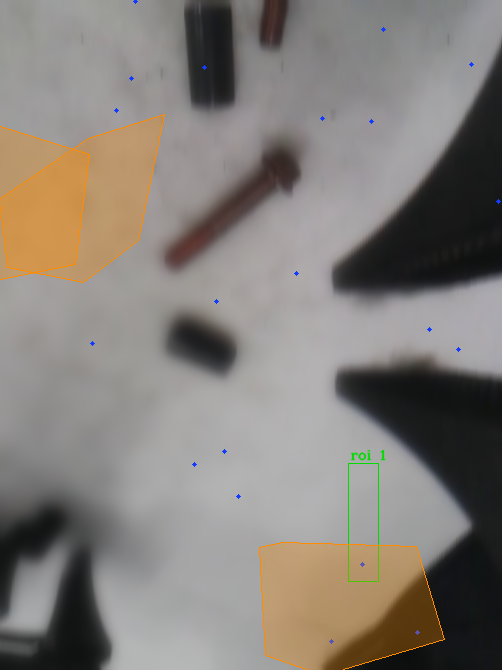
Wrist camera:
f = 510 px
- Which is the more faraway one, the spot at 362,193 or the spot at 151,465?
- the spot at 151,465
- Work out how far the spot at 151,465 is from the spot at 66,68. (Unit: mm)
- about 220mm
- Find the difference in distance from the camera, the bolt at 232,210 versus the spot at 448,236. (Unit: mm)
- about 159mm
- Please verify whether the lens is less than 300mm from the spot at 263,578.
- no
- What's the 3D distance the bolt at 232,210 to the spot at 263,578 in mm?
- about 277mm
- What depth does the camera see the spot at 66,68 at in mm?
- about 210mm
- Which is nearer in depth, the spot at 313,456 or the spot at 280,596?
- the spot at 313,456
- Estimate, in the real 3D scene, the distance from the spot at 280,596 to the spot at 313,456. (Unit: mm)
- about 140mm
